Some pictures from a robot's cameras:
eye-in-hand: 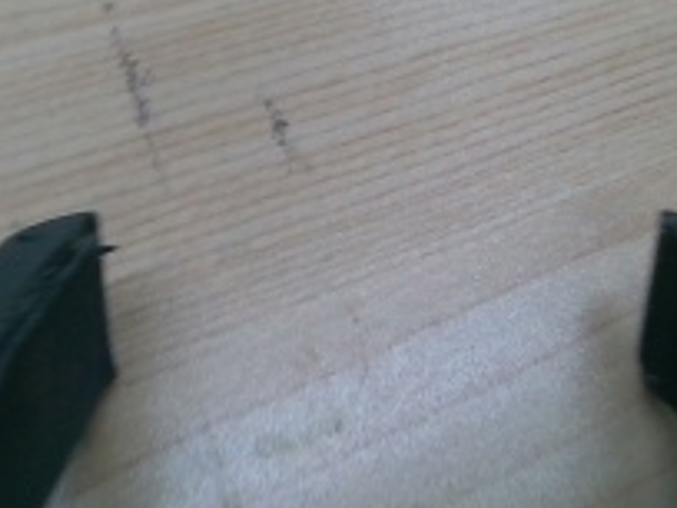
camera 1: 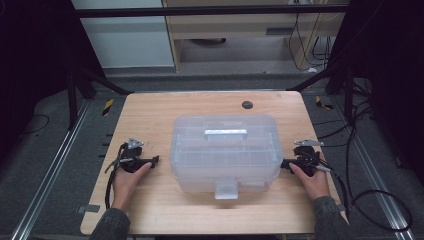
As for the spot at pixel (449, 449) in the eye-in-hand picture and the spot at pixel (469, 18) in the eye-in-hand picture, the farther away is the spot at pixel (469, 18) in the eye-in-hand picture.
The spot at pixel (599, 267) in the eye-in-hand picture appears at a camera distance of 111 millimetres.
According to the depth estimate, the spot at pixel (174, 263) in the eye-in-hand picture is 109 millimetres from the camera.
